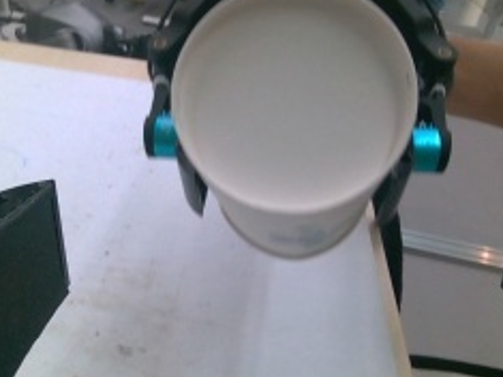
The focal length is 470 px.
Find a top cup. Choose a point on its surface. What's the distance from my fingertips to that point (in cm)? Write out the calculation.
Where the fingertips would meet: pixel (284, 218), depth ≈ 11.2 cm
Top cup: pixel (296, 86), depth ≈ 11.1 cm
Ahead = object depth - fingertip depth = 11.1 - 11.2 = -0.1 cm
Right of the fingertips ≈ 0.3 cm
Down from the fingertips ≈ -3.1 cm
Straight-line distance = sqrt(ahead^2 + right^2 + down^2) = sqrt((-0.1)^2 + 0.3^2 + (-3.1)^2) = 3.1 cm
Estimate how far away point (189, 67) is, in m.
0.11
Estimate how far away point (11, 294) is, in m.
0.08
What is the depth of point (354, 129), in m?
0.11
